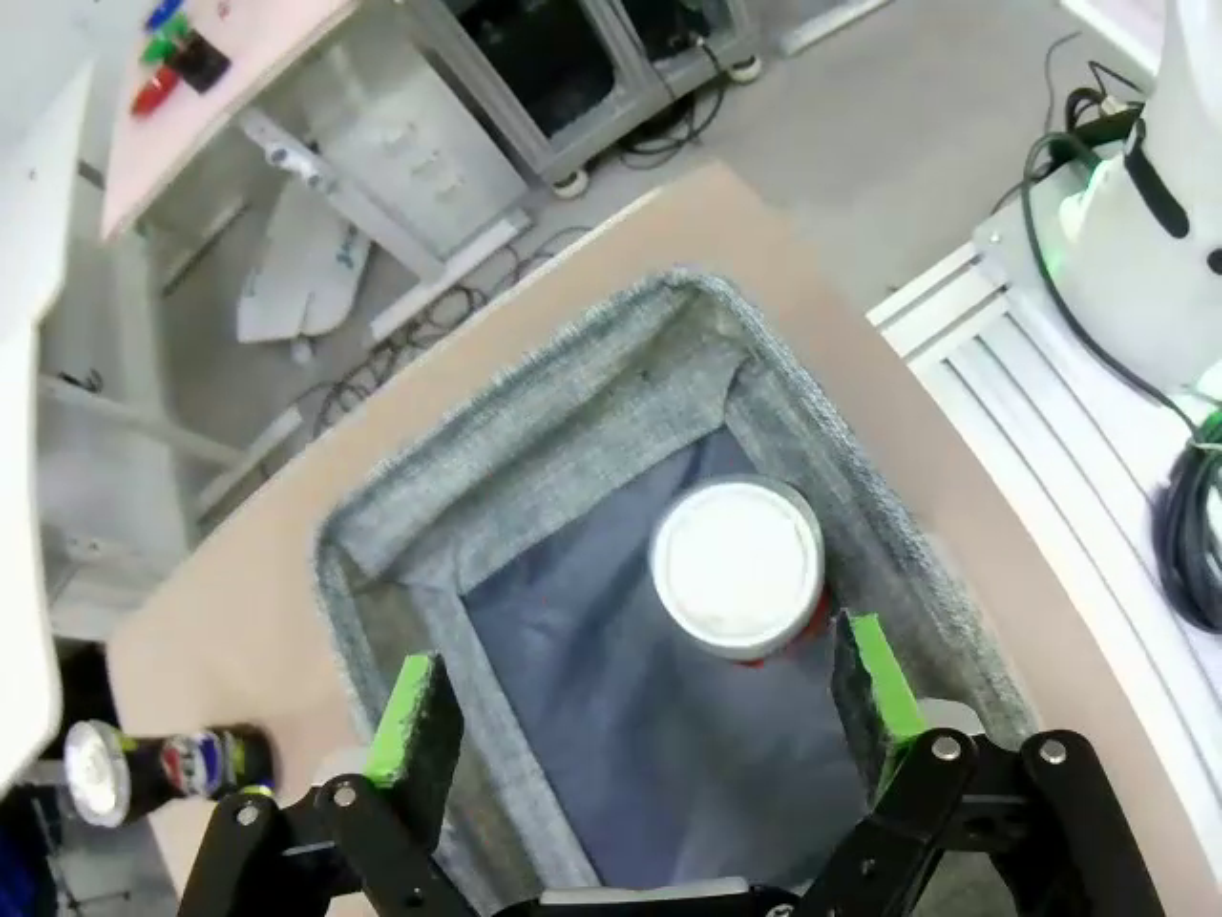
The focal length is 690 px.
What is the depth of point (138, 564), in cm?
138.6
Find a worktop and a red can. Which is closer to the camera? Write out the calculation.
Worktop: at (231, 612), depth ~ 40.9 cm
Red can: at (736, 566), depth ~ 18.6 cm
Compare the depths: 18.6 < 40.9
Closer to the camera: red can
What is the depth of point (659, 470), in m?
0.326
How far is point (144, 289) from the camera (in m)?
1.987
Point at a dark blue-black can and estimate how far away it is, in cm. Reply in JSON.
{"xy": [182, 763], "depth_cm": 30.3}
